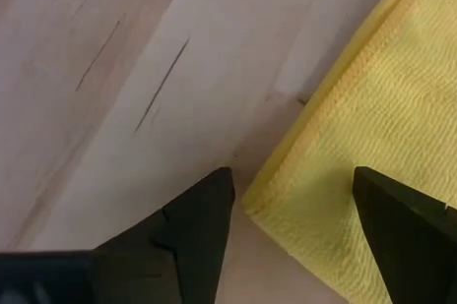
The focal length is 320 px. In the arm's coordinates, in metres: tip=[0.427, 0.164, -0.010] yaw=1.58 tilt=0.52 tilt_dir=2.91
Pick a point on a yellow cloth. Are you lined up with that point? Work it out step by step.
Yellow cloth: pixel (447, 105)
Going straight down, the gripper lands at: (300, 181)
Offset right in the picture ≈ 0.055 m
Offset up in the picture ≈ 0.027 m
Picture right, in the arm's axes = (cos(yaw), sin(yaw)) = (cos(1.58), sin(1.58)) = (-0.009, 1.000)
Picture up, in the arm's axes = (-sin(yaw), cos(yaw)) = (-1.000, -0.009)
Move = offset right × picture right + offset up × picture up = 0.055 × (-0.009, 1.000) + 0.027 × (-1.000, -0.009) = (-0.027, 0.055) m
Target = tip + move = (0.427, 0.164) + (-0.027, 0.055) = (0.400, 0.219) m
Length of the move = √((-0.027)² + 0.055²) = 0.061 m
Lined up (within 0.02 m)? 0.061 ≥ 0.02, so no
